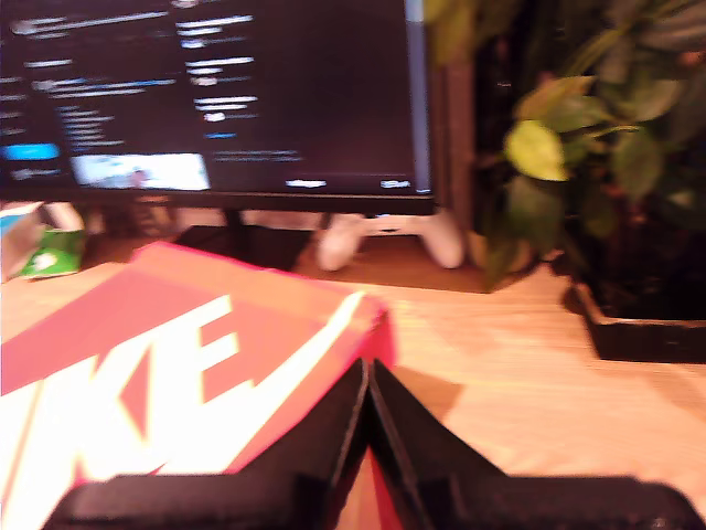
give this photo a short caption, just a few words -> red nike box on a wooden desk
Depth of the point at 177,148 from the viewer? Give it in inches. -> Looks like 18.9 inches.
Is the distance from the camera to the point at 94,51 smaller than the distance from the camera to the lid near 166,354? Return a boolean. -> False
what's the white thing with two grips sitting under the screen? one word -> controller
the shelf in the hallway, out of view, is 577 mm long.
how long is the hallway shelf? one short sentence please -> the hallway shelf is 577 mm long.
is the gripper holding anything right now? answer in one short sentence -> no, its black jaws look closed with nothing between them.
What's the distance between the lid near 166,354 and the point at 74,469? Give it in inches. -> Just about 3.1 inches.
